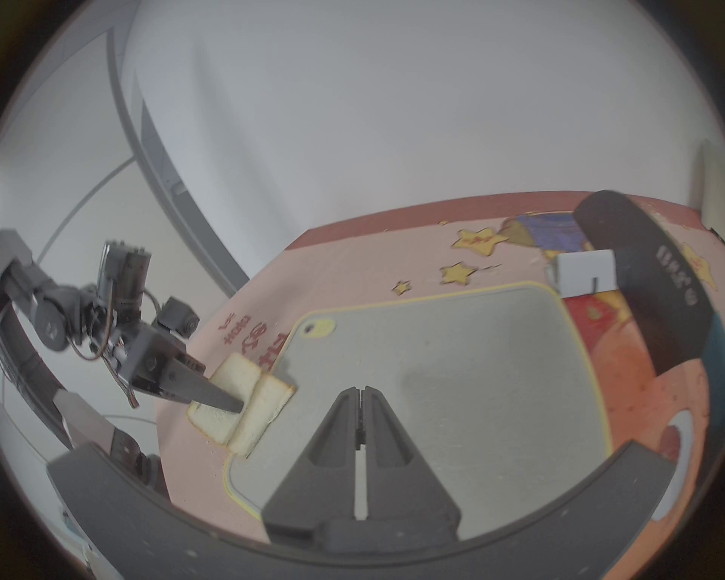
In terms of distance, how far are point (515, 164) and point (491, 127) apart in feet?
0.242

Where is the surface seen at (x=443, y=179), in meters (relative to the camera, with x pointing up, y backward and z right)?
(0.208, -0.321, 0.150)

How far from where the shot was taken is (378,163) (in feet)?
1.154

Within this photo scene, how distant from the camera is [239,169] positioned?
1.663 ft

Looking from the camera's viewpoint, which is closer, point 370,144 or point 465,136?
point 465,136

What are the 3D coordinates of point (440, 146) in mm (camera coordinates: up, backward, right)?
(253, -283, 137)

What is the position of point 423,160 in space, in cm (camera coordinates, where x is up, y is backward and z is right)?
(24.1, -31.3, 11.1)

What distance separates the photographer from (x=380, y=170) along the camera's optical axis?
1.184 ft

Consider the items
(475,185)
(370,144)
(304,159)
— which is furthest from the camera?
(304,159)

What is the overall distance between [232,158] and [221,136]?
0.087 metres

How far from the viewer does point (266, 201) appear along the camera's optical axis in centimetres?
55.6

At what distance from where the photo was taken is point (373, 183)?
0.386m

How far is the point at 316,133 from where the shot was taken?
35.2cm

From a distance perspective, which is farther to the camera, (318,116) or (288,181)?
(288,181)

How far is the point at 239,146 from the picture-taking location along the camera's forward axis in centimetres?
44.6

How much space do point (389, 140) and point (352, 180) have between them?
122 millimetres

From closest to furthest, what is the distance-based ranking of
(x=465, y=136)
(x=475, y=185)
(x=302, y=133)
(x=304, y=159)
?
(x=465, y=136), (x=475, y=185), (x=302, y=133), (x=304, y=159)

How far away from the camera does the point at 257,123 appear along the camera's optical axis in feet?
1.236

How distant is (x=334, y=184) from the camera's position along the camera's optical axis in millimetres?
426

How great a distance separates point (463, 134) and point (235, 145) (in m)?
0.620

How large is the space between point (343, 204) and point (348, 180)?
0.063 meters

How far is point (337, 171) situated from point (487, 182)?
1.021 feet

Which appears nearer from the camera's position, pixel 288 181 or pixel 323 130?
pixel 323 130
